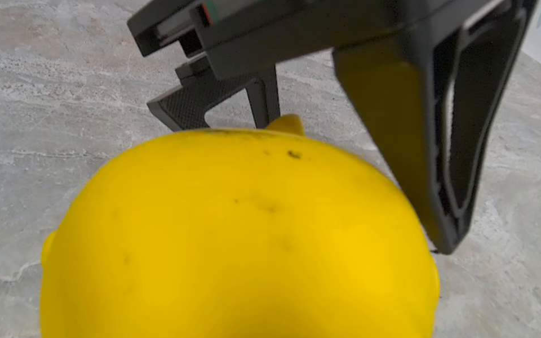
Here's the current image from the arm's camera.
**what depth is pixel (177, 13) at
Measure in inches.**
approximately 4.9 inches

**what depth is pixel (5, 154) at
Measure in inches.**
approximately 7.9 inches

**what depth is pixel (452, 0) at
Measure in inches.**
approximately 3.0 inches

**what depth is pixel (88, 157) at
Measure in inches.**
approximately 8.4 inches

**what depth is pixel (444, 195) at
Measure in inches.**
approximately 4.3 inches

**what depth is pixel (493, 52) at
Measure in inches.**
approximately 4.3 inches

